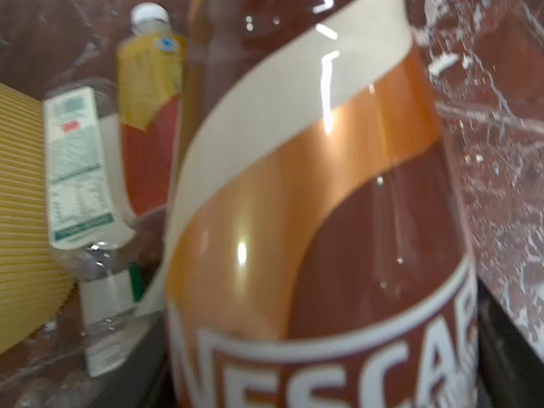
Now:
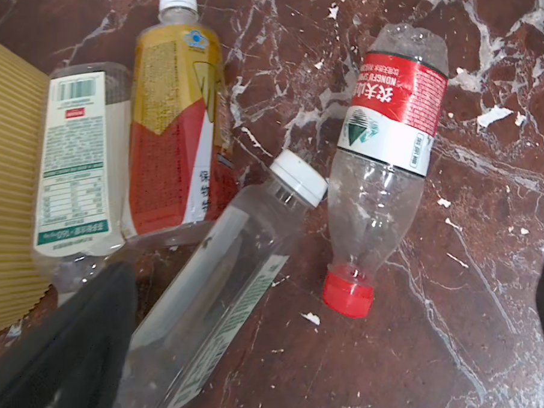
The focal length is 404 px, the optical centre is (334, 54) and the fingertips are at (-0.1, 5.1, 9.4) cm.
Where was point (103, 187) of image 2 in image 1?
[104, 185]
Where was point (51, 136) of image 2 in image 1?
[52, 149]
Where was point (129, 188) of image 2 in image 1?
[125, 180]
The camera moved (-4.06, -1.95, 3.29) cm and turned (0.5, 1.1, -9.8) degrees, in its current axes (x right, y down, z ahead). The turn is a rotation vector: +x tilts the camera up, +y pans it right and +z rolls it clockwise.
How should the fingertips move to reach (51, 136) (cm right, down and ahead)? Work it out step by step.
Same point in image 1: (52, 149)
Lens distortion: small
Corrected for the turn = (52, 149) rotated by (-0.5, -1.1, 9.8) degrees = (27, 103)
Shift in y = 103 − 136 = -33 px
Pixels from centre = 103 − 54 = 49 px
Depth = (focal length × move down − pixels from centre × move ahead) / shift = (404 × (-1.95) − 49 × 3.29) / (-33) = (-787.8 − 161.21) / (-33) = -949.01 / (-33) = 28.8 cm
Right of the camera ≈ -20.2 cm
Down from the camera ≈ 5.4 cm
From the fingertips = (right, down, depth) − fingertips = (-20.2, 5.4, 28.8) − (-0.1, 5.1, 9.4) = (-20.1, 0.3, 19.4) cm
Between the fingers? no
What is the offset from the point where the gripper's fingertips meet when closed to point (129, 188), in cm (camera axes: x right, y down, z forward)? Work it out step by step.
Same point in image 1: (125, 180)
Lens distortion: small
Corrected for the turn = (125, 180) rotated by (-0.5, -1.1, 9.8) degrees = (96, 147)
Shift in y = 147 − 188 = -41 px
Pixels from centre = 147 − 54 = 93 px
Depth = (focal length × move down − pixels from centre × move ahead) / shift = (404 × (-1.95) − 93 × 3.29) / (-41) = (-787.8 − 305.97) / (-41) = -1093.77 / (-41) = 26.7 cm
Right of the camera ≈ -13.6 cm
Down from the camera ≈ 8.2 cm
From the fingertips = (right, down, depth) − fingertips = (-13.6, 8.2, 26.7) − (-0.1, 5.1, 9.4) = (-13.5, 3.1, 17.3) cm
Between the fingers? no
